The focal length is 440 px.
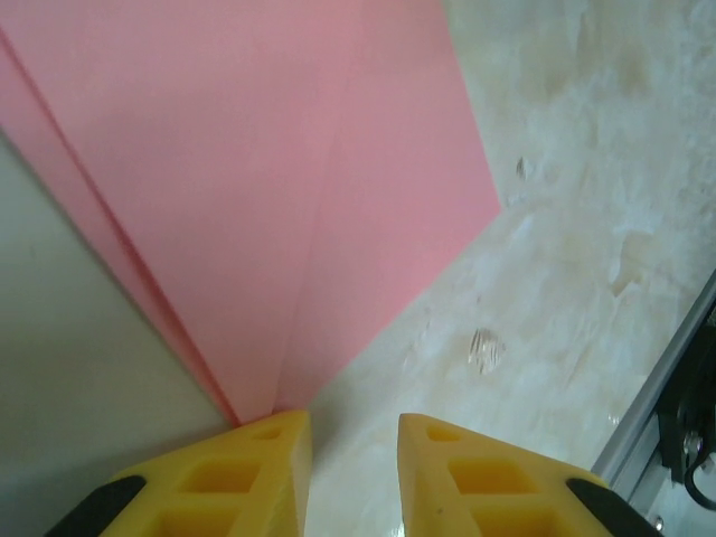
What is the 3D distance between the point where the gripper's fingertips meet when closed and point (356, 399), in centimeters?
1.2

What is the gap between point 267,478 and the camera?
64 mm

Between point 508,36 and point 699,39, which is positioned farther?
point 699,39

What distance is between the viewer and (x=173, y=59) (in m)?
0.071

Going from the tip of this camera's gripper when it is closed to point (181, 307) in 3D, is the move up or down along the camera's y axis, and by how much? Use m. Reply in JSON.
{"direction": "up", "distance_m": 0.028}

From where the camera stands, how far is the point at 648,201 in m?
0.203

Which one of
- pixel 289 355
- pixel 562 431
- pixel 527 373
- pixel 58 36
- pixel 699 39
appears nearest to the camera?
pixel 58 36

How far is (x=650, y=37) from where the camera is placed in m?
0.181

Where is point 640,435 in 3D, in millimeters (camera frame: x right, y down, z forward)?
(157, 88, 236)

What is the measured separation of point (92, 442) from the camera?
71mm

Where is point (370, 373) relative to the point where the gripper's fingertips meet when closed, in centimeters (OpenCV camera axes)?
(0.4, -1.0, 1.3)

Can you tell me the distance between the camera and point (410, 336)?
0.113 m

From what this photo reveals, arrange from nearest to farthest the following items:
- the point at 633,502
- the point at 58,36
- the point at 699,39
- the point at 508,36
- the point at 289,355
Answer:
the point at 58,36 < the point at 289,355 < the point at 508,36 < the point at 699,39 < the point at 633,502

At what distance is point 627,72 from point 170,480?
8.07 inches

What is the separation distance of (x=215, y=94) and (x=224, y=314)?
3.9cm

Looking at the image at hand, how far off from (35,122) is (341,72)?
5.6cm

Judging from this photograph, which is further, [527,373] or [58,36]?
[527,373]

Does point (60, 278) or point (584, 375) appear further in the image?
point (584, 375)

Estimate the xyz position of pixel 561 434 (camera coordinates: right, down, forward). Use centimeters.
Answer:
(8.4, 6.5, 17.4)

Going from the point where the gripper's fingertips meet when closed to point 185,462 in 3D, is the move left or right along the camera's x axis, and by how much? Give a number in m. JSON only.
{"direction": "left", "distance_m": 0.027}

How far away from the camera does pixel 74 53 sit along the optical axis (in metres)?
0.063

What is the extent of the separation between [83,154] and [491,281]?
0.108 metres

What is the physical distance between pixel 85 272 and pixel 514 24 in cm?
12.6

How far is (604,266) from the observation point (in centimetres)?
18.1

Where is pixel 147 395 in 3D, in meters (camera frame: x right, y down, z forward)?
(-0.035, 0.021, 0.075)

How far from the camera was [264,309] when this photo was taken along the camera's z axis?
0.087 m

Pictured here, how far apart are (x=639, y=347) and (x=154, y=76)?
240 millimetres
